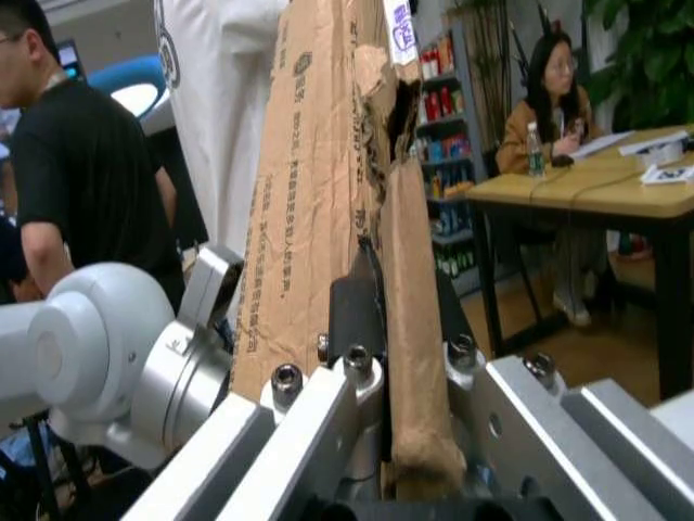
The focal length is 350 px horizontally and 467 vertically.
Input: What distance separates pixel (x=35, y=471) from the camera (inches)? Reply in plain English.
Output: The distance between the lens and pixel (x=35, y=471) is 68in.
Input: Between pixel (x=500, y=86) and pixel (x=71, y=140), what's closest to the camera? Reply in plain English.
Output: Depth-wise, of pixel (x=500, y=86) and pixel (x=71, y=140), the nearer is pixel (x=71, y=140).
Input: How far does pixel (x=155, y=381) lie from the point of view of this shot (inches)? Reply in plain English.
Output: In this image, the depth of pixel (x=155, y=381) is roughly 10in.
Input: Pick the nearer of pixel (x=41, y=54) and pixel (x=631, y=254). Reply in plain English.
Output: Checking pixel (x=41, y=54) against pixel (x=631, y=254), the one with less depth is pixel (x=41, y=54).
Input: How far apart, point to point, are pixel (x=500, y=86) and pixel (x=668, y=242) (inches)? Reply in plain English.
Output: From pixel (x=500, y=86) to pixel (x=668, y=242) it is 107in.
